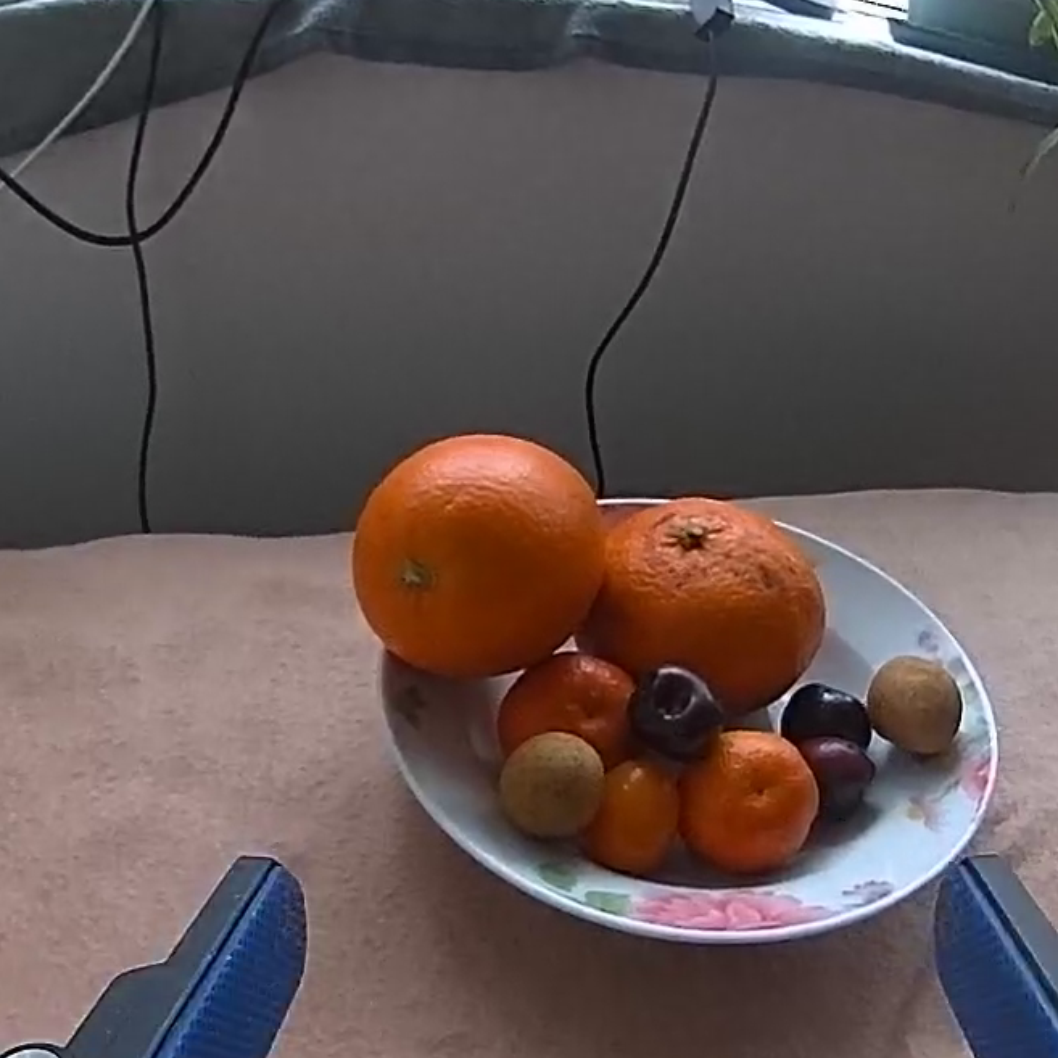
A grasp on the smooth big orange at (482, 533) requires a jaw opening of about 6.3cm.
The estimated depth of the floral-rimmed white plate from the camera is 25.6cm.
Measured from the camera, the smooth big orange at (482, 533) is 23.2cm away.
